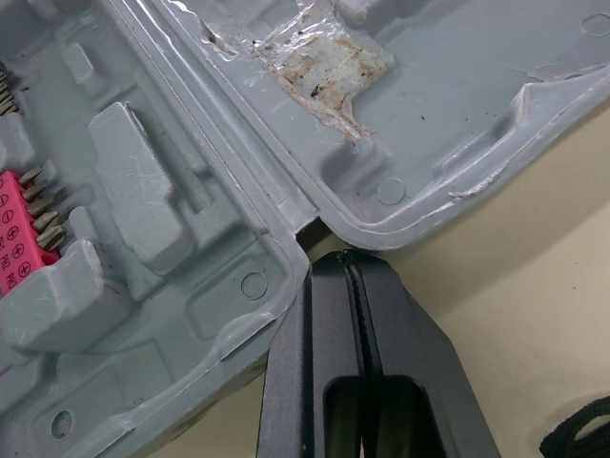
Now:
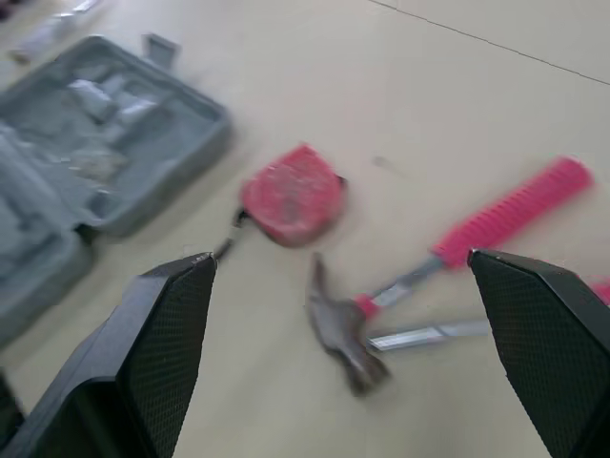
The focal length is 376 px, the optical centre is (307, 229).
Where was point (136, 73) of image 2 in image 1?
out of view
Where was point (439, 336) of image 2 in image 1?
out of view
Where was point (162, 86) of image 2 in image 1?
out of view
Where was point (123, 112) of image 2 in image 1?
out of view
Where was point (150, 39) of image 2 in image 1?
out of view
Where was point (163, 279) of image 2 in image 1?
on the gripper
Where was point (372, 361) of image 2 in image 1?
out of view
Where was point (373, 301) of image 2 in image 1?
out of view
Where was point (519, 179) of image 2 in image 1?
out of view
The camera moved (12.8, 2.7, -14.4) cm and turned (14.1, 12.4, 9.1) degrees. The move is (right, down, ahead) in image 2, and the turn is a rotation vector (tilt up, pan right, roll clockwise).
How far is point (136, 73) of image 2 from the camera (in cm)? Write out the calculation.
In image 1: out of view, so can't triangulate
Estimated depth: about 31.6 cm
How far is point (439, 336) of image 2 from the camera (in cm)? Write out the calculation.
In image 1: out of view, so can't triangulate
Estimated depth: about 18.0 cm
